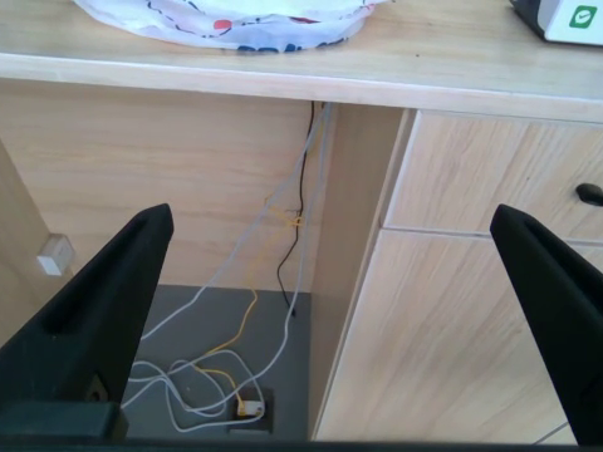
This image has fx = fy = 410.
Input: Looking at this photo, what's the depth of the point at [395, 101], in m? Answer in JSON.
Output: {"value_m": 0.306}
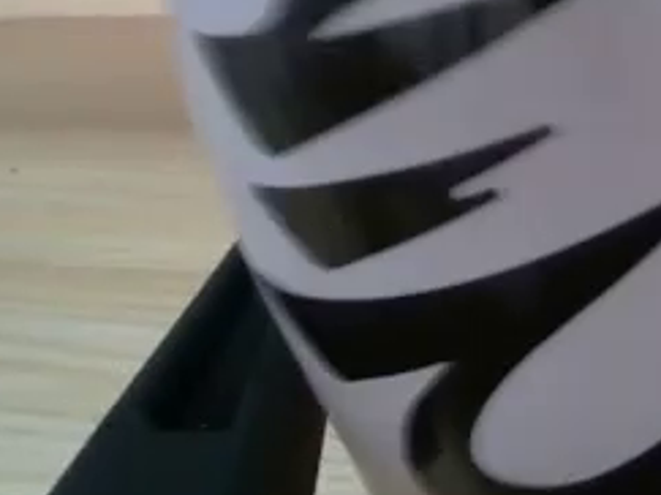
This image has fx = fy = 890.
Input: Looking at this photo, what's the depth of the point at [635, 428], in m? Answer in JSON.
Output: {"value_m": 0.074}
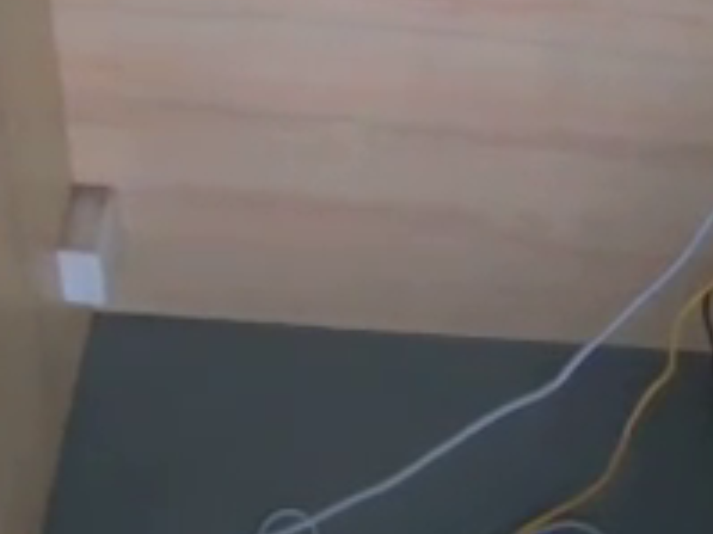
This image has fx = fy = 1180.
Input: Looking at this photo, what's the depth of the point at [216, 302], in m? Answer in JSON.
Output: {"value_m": 1.298}
